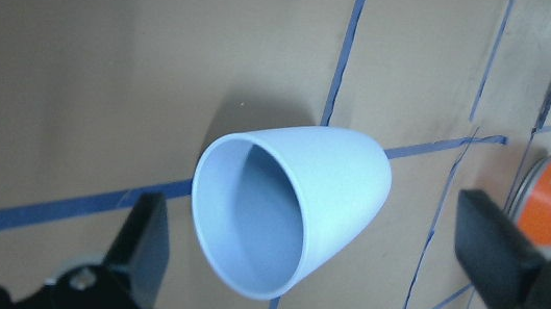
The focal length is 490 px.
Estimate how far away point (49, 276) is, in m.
0.22
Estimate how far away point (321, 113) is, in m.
0.33
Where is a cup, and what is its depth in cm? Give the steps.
Location: (284, 196)
Opposite edges: (204, 252), (359, 133)
Apparent size = sqrt((359 - 204)^2 + (252 - 133)^2) = 195 px
Real size: about 11.6 cm
Distance = focal length * real size / apparent size = 490 * 11.6 / 195 = 29.1 cm
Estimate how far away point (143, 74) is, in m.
0.22
